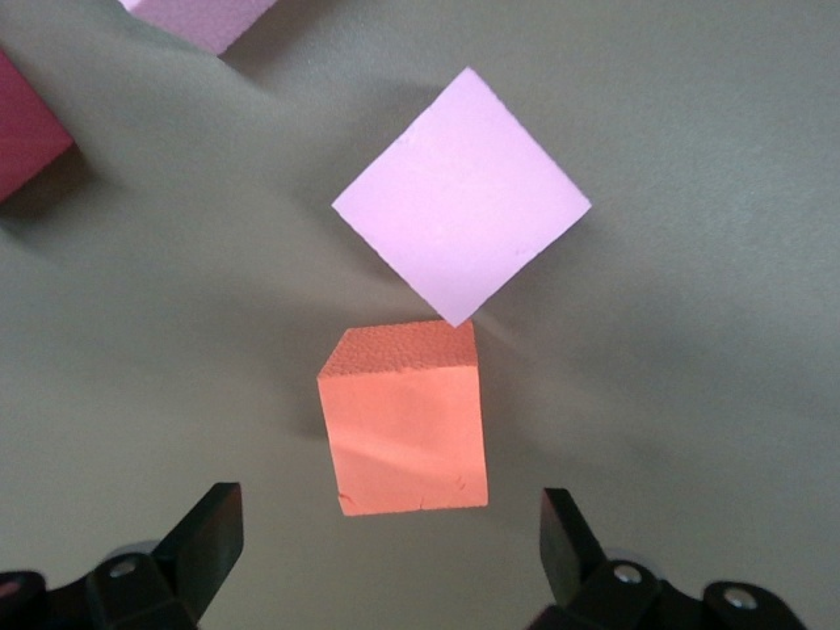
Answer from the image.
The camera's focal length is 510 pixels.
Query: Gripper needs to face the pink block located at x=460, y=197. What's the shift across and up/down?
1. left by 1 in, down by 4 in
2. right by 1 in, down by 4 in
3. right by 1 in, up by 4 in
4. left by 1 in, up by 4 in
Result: 3. right by 1 in, up by 4 in
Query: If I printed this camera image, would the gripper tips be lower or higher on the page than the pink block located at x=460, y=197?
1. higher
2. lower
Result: 2. lower
